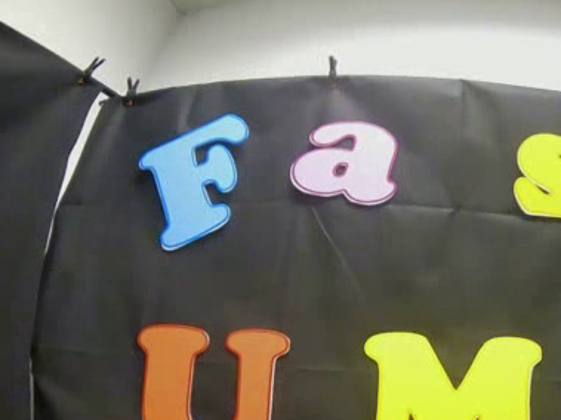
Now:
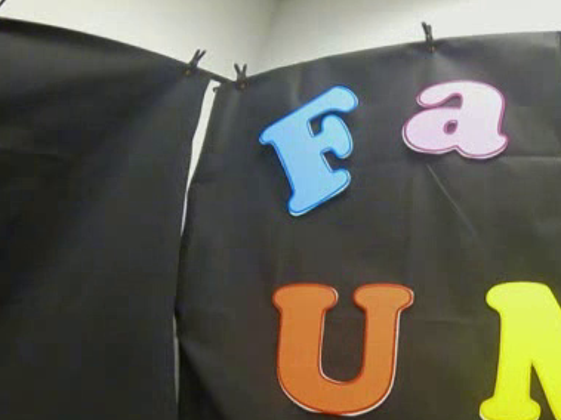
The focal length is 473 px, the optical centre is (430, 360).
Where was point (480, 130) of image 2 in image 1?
[369, 175]
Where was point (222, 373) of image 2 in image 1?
[83, 418]
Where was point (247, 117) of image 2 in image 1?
[130, 137]
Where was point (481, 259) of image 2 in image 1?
[360, 308]
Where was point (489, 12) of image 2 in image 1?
[394, 51]
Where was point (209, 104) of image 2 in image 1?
[92, 118]
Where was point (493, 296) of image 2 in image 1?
[371, 346]
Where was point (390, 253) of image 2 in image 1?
[265, 297]
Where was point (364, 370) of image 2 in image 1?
[238, 418]
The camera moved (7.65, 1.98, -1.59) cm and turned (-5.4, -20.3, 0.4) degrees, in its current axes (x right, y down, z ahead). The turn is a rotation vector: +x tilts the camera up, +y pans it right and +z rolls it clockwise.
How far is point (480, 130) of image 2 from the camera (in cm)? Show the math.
Match in image 1: (369, 175)
Lens distortion: too large to triangulate
Depth by eye ≈ 85.4 cm
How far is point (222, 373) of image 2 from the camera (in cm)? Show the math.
Match in image 1: (83, 418)
Lens distortion: too large to triangulate
Depth by eye ≈ 97.7 cm
